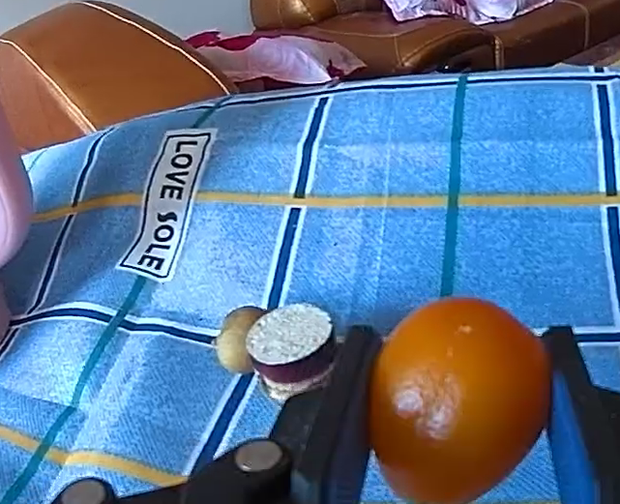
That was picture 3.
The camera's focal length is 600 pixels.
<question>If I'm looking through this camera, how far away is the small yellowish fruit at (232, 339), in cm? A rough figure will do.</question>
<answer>23 centimetres</answer>
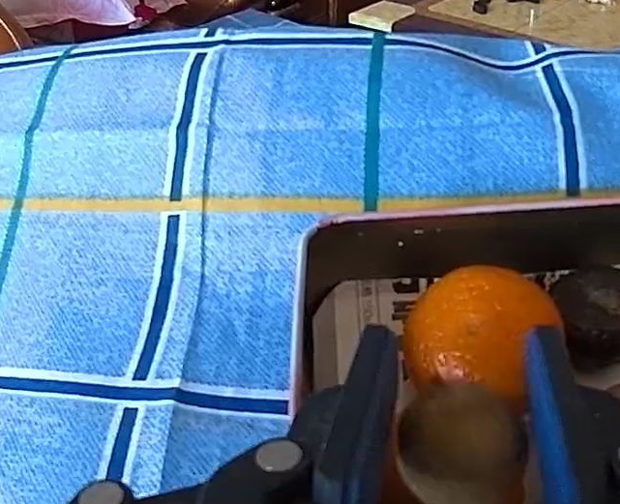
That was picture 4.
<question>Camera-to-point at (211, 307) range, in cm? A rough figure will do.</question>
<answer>21 centimetres</answer>
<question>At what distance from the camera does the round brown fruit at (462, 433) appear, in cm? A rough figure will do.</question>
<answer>10 centimetres</answer>
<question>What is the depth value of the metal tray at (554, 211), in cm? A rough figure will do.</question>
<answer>18 centimetres</answer>
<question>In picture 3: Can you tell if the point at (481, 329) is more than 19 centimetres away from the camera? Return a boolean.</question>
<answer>False</answer>
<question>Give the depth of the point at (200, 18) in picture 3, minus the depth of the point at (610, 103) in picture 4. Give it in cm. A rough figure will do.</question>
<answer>205 centimetres</answer>
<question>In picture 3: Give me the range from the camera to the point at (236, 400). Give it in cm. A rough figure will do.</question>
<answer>23 centimetres</answer>
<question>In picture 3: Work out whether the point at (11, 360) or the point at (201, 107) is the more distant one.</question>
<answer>The point at (201, 107)</answer>
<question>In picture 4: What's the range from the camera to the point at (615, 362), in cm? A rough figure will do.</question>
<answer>17 centimetres</answer>
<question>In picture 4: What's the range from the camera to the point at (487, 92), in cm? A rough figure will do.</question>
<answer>22 centimetres</answer>
